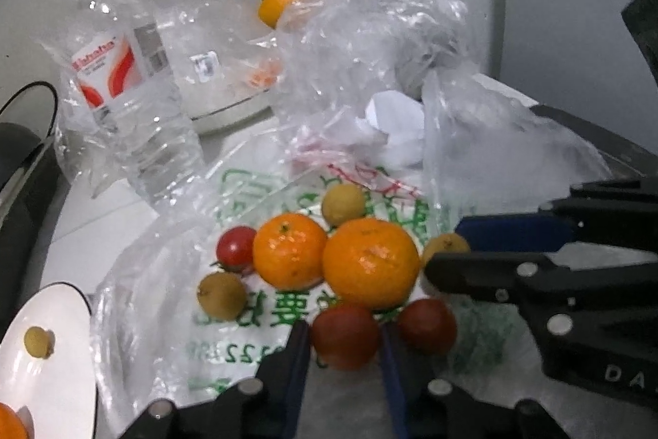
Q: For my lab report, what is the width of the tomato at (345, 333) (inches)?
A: Somewhere near 1.0 in.
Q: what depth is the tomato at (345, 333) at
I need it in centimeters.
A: I'd estimate 11.1 cm.
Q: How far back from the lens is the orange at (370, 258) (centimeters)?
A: Estimated at 12.2 cm.
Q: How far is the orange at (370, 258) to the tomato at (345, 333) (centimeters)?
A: About 3.2 cm, straight-line.
